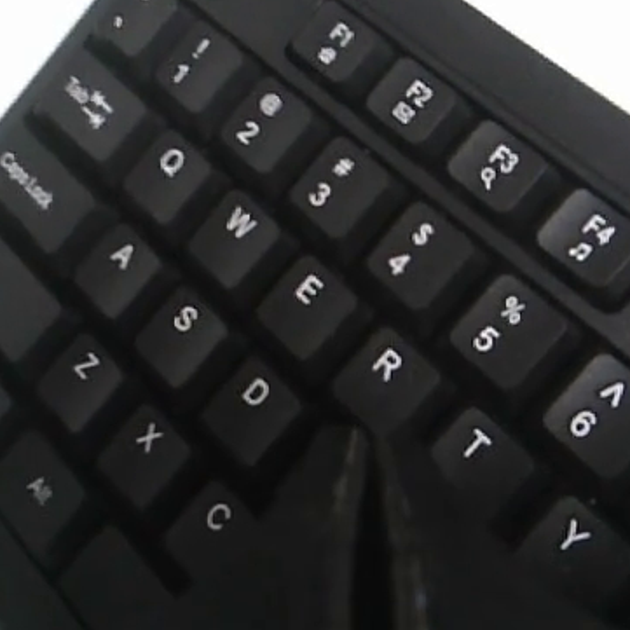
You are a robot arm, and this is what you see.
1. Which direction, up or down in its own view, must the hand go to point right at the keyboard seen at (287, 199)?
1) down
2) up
2
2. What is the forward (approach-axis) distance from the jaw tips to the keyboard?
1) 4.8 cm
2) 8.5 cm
1
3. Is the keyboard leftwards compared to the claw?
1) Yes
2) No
1
